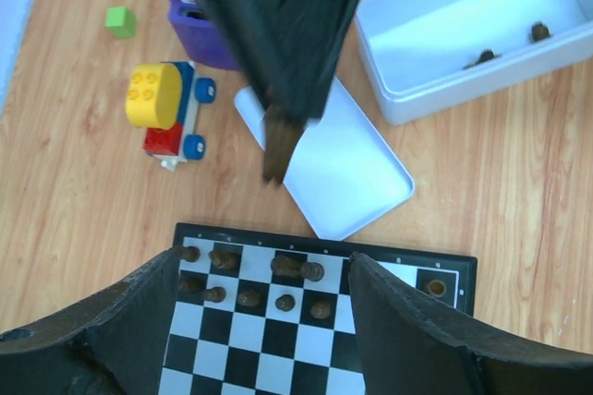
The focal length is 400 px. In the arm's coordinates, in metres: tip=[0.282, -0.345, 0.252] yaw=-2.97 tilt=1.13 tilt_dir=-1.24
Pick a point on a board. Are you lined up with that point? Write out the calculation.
Board: at (261, 365)
Where the gripper would land if lowered vertically: (345, 285)
Gap right in the picture ≈ -0.075 m
Gap up in the picture ≈ -0.071 m
Picture right, in the arm's axes = (cos(yaw), sin(yaw)) = (cos(-2.97), sin(-2.97)) = (-0.985, -0.171)
Picture up, in the arm's axes = (-sin(yaw), cos(yaw)) = (0.171, -0.985)
Move = gap right × picture right + gap up × picture up = -0.075 × (-0.985, -0.171) + (-0.071) × (0.171, -0.985) = (0.062, 0.083) m
Goal = tip + move = (0.282, -0.345) + (0.062, 0.083) = (0.344, -0.262) m
Length of the move = √(0.062² + 0.083²) = 0.104 m
Lined up (within 0.02 m)? 0.104 ≥ 0.02, so no
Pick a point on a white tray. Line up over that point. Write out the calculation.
White tray: at (348, 180)
Where the gripper would land if lowered vertically: (345, 285)
Gap right in the picture ≈ 0.007 m
Gap up in the picture ≈ 0.099 m
Picture right, in the arm's axes = (cos(yaw), sin(yaw)) = (cos(-2.97), sin(-2.97)) = (-0.985, -0.171)
Picture up, in the arm's axes = (-sin(yaw), cos(yaw)) = (0.171, -0.985)
Move = gap right × picture right + gap up × picture up = 0.007 × (-0.985, -0.171) + 0.099 × (0.171, -0.985) = (0.010, -0.099) m
Goal = tip + move = (0.282, -0.345) + (0.010, -0.099) = (0.292, -0.444) m
Length of the move = √(0.010² + (-0.099)²) = 0.100 m
Lined up to begin with (within 0.02 m)? 0.100 ≥ 0.02, so no
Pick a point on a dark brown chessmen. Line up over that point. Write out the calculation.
Dark brown chessmen: at (223, 258)
Where the gripper would land if lowered vertically: (345, 285)
Gap right in the picture ≈ -0.100 m
Gap up in the picture ≈ 0.022 m
Picture right, in the arm's axes = (cos(yaw), sin(yaw)) = (cos(-2.97), sin(-2.97)) = (-0.985, -0.171)
Picture up, in the arm's axes = (-sin(yaw), cos(yaw)) = (0.171, -0.985)
Move = gap right × picture right + gap up × picture up = -0.100 × (-0.985, -0.171) + 0.022 × (0.171, -0.985) = (0.102, -0.005) m
Goal = tip + move = (0.282, -0.345) + (0.102, -0.005) = (0.384, -0.350) m
Length of the move = √(0.102² + (-0.005)²) = 0.102 m
Lined up to begin with (within 0.02 m)? 0.102 ≥ 0.02, so no
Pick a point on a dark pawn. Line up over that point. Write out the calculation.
Dark pawn: at (212, 293)
Where the gripper would land if lowered vertically: (345, 285)
Gap right in the picture ≈ -0.114 m
Gap up in the picture ≈ -0.009 m
Picture right, in the arm's axes = (cos(yaw), sin(yaw)) = (cos(-2.97), sin(-2.97)) = (-0.985, -0.171)
Picture up, in the arm's axes = (-sin(yaw), cos(yaw)) = (0.171, -0.985)
Move = gap right × picture right + gap up × picture up = -0.114 × (-0.985, -0.171) + (-0.009) × (0.171, -0.985) = (0.111, 0.028) m
Goal = tip + move = (0.282, -0.345) + (0.111, 0.028) = (0.393, -0.317) m
Length of the move = √(0.111² + 0.028²) = 0.114 m
Lined up to begin with (within 0.02 m)? 0.114 ≥ 0.02, so no
